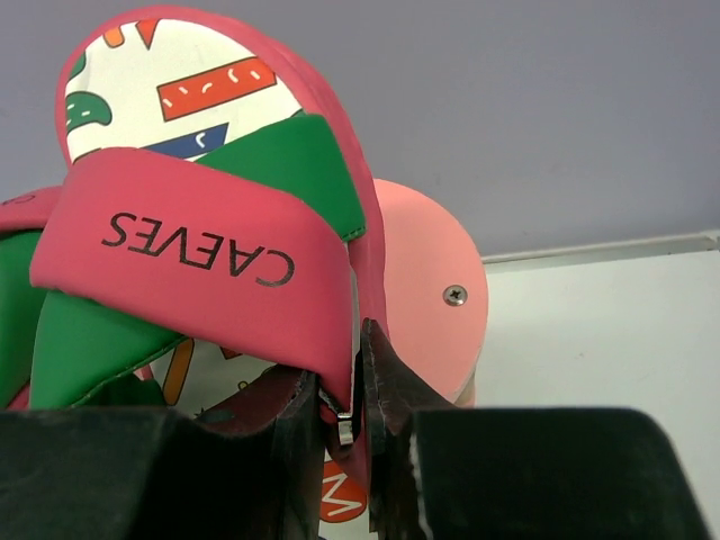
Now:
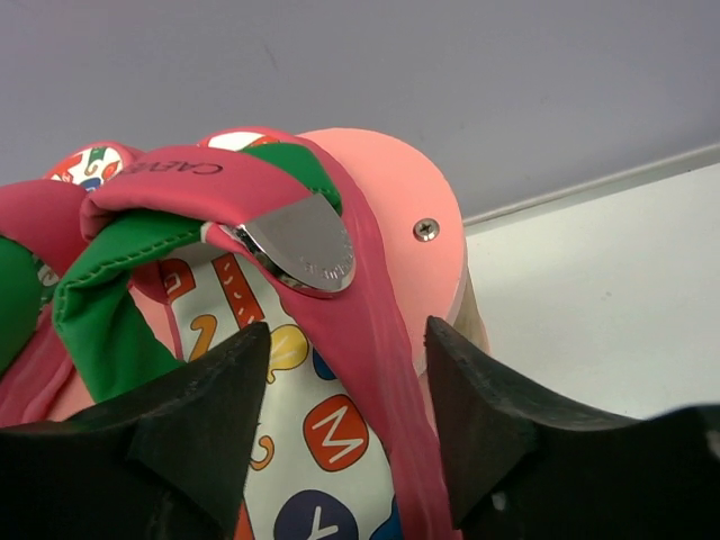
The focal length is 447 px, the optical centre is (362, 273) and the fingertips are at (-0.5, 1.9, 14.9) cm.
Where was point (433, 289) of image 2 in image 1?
[456, 353]
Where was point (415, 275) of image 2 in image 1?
[441, 336]
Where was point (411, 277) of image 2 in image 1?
[437, 338]
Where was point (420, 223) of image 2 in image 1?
[450, 289]
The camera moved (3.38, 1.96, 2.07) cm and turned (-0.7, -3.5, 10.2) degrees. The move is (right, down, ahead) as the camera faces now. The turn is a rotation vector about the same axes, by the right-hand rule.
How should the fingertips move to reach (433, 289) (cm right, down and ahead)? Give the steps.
In image 1: (456, 353)
Lens distortion: small
Without the rotation = (456, 353) rotated by (0.7, 3.5, -10.2) degrees = (497, 328)
Shift in x = 497 - 433 = 64 px
Pixels from centre = 497 - 362 = 135 px
Depth = (focal length * move right - pixels from centre * move ahead) / shift = (447 * 3.38 - 135 * 2.07) / 64 = (1510.86 - 279.45) / 64 = 1231.41 / 64 = 19.2 cm
Right of the camera = (x - centre x) * depth / focal length = (433 - 362) * 19.2 / 447 = 3.0 cm
Down from the camera = (y - centre y) * depth / focal length = (289 - 273) * 19.2 / 447 = 0.7 cm
From the fingertips = (right, down, depth) - fingertips = (3.0, 0.7, 19.2) - (-0.5, 1.9, 14.9) = (3.5, -1.2, 4.3) cm
Between the fingers? no
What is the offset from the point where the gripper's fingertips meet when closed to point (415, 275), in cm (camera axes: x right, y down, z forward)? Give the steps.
In image 1: (441, 336)
Lens distortion: small
Without the rotation = (441, 336) rotated by (0.7, 3.5, -10.2) degrees = (479, 314)
Shift in x = 479 - 415 = 64 px
Pixels from centre = 479 - 362 = 117 px
Depth = (focal length * move right - pixels from centre * move ahead) / shift = (447 * 3.38 - 117 * 2.07) / 64 = (1510.86 - 242.19) / 64 = 1268.67 / 64 = 19.8 cm
Right of the camera = (x - centre x) * depth / focal length = (415 - 362) * 19.8 / 447 = 2.3 cm
Down from the camera = (y - centre y) * depth / focal length = (275 - 273) * 19.8 / 447 = 0.1 cm
From the fingertips = (right, down, depth) - fingertips = (2.3, 0.1, 19.8) - (-0.5, 1.9, 14.9) = (2.8, -1.8, 4.9) cm
Between the fingers? no
